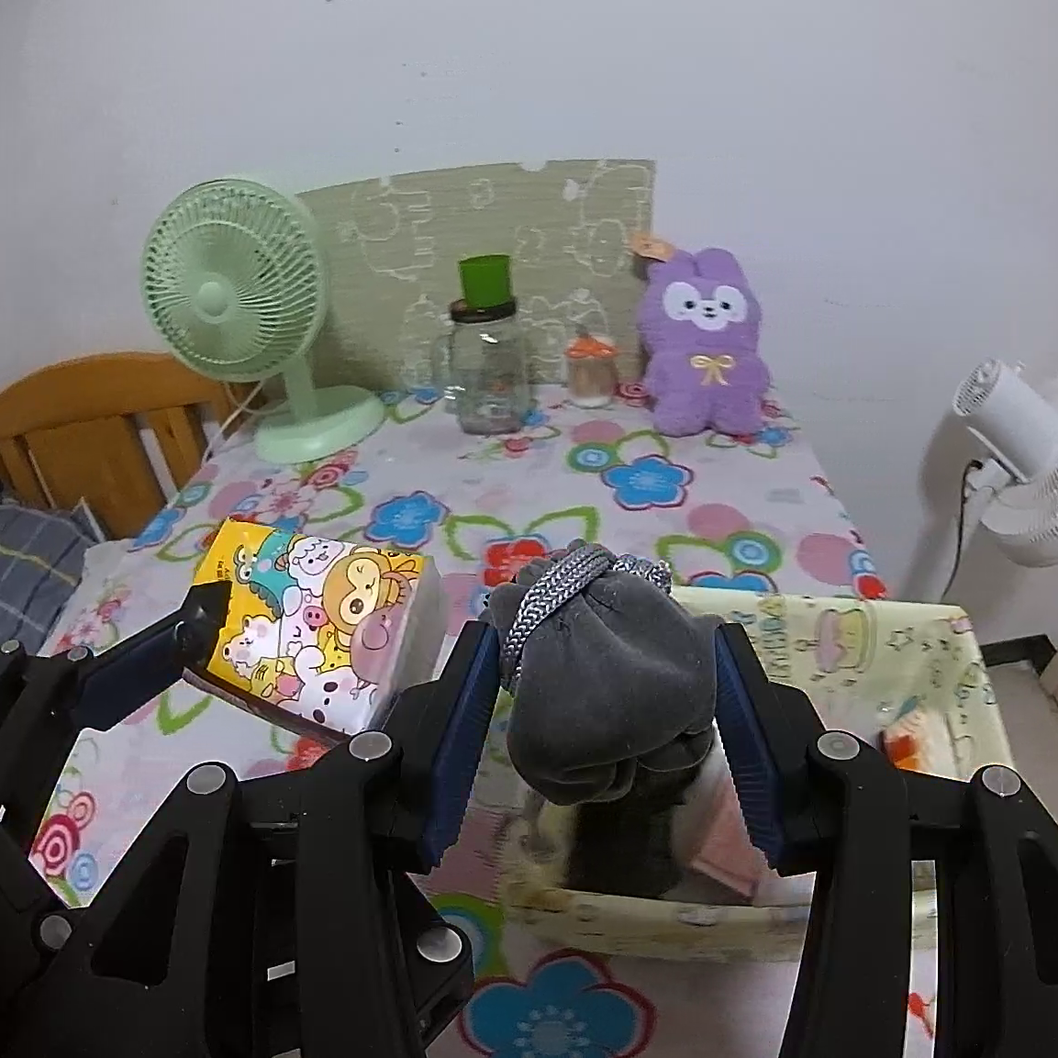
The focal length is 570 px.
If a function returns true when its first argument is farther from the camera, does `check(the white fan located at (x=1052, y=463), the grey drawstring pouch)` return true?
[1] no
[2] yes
2
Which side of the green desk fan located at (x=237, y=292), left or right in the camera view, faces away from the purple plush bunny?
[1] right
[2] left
2
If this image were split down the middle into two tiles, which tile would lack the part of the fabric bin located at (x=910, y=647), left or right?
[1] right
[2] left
2
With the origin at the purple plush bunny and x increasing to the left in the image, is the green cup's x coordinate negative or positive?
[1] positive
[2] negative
1
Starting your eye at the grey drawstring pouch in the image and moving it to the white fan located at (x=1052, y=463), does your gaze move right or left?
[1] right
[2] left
1
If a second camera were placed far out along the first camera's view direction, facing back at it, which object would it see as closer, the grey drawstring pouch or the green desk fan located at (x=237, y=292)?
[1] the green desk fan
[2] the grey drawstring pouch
1
